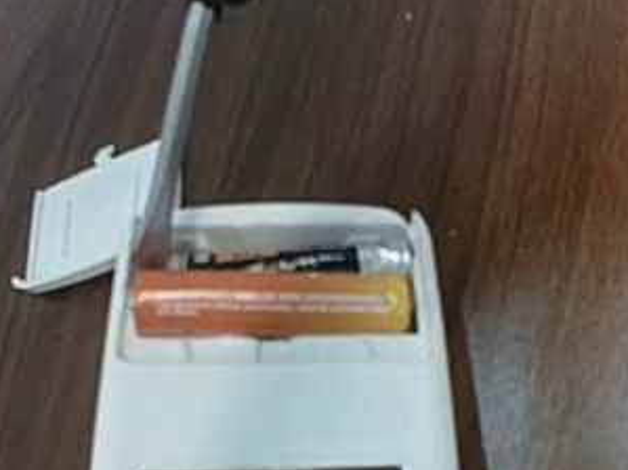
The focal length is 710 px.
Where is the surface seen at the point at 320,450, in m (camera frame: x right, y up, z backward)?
(0.001, -0.030, -0.094)

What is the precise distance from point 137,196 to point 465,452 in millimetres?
101

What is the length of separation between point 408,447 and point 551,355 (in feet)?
0.111

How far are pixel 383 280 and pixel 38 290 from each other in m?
0.101

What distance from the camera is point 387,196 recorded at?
0.464ft

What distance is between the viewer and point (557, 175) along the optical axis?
127 mm

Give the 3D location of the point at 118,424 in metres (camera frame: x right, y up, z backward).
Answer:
(-0.028, -0.027, -0.096)

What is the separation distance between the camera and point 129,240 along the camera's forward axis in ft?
0.385

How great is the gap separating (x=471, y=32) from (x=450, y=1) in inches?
0.47

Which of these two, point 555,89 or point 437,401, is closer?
point 437,401

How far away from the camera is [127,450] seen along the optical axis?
0.093 m

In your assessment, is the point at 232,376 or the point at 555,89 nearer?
the point at 232,376

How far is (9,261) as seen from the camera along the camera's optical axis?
0.618 feet

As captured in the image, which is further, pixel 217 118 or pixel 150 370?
pixel 217 118

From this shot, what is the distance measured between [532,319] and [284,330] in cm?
4.3

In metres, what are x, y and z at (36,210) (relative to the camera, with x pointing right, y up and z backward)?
(-0.076, 0.008, -0.186)

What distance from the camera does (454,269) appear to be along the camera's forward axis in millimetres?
128

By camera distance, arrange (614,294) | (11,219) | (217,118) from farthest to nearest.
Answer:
(11,219) → (217,118) → (614,294)

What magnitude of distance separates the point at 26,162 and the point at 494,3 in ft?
0.469

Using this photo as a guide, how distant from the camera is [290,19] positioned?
0.178 meters

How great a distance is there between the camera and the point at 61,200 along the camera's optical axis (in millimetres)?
184

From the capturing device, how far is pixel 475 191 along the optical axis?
0.437 ft

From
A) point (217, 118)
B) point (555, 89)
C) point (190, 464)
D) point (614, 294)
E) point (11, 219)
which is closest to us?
point (190, 464)
